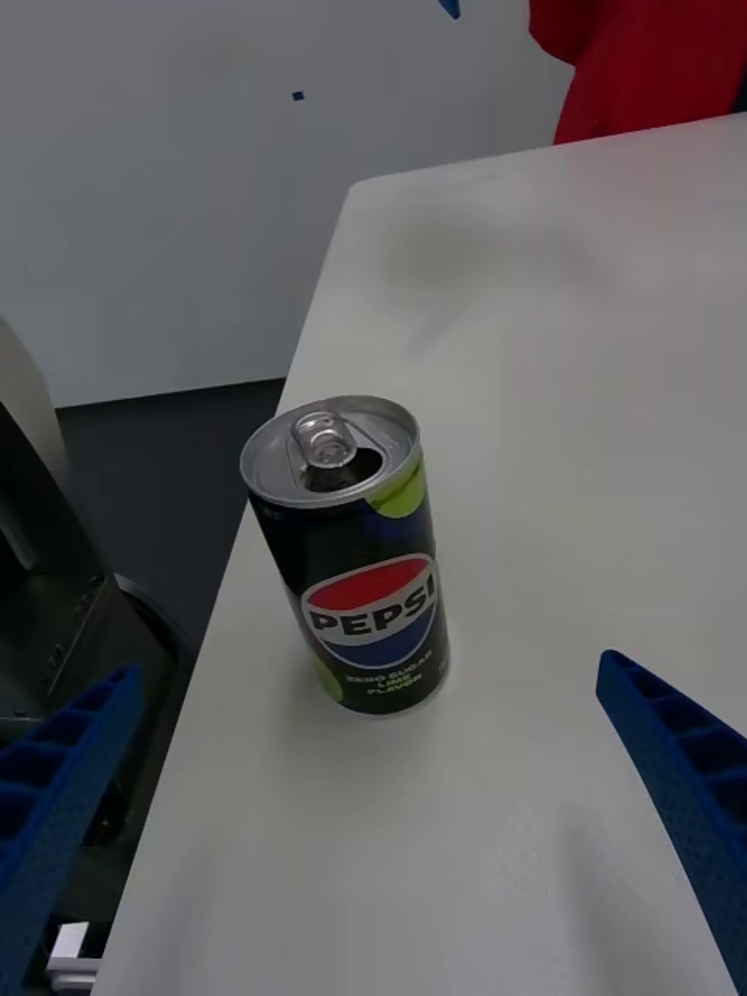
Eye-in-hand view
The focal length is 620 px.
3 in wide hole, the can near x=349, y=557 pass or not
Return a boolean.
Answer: True
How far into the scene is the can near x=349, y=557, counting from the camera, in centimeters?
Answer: 16.8 cm.
